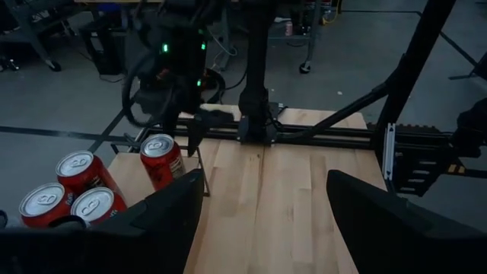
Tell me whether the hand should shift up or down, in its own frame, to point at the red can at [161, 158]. Go down.
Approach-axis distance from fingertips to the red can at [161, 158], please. About 0.279 metres, forward only.
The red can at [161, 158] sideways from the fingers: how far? Should be 0.151 metres to the left.
